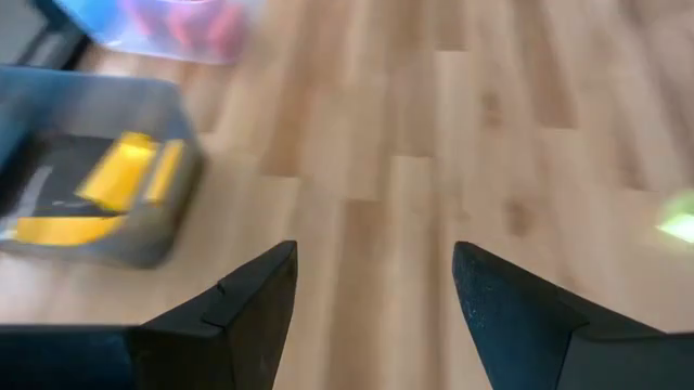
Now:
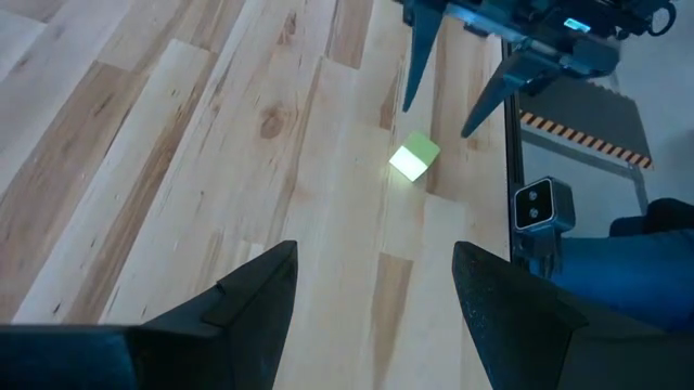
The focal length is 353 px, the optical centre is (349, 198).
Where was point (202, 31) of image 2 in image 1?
[416, 139]
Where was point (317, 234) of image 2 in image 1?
hidden
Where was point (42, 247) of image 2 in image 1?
out of view
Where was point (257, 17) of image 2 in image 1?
[455, 106]
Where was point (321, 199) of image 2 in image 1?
[605, 291]
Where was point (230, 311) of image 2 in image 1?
on the gripper
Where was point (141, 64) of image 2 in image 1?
[380, 190]
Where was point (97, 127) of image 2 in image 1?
[371, 266]
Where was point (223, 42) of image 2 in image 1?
[438, 143]
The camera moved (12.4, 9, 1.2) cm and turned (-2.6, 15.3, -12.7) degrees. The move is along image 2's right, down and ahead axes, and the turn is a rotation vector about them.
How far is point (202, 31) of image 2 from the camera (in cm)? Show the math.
In image 1: (416, 139)
Lens distortion: small
With the camera's turn undone = (416, 139) rotated by (2.6, -15.3, 12.7) degrees = (335, 129)
Shift in x = 335 − 202 = 133 px
Pixels from centre = 335 − 349 = -14 px
Depth = (focal length × move right − pixels from centre × move ahead) / shift = (353 × 12.4 − (-14) × 1.2) / 133 = (4377.2 − (-16.8)) / 133 = 4394 / 133 = 33.0 cm
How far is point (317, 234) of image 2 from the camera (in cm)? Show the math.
In image 1: hidden, so can't triangulate
Estimated depth ≈ 28.4 cm
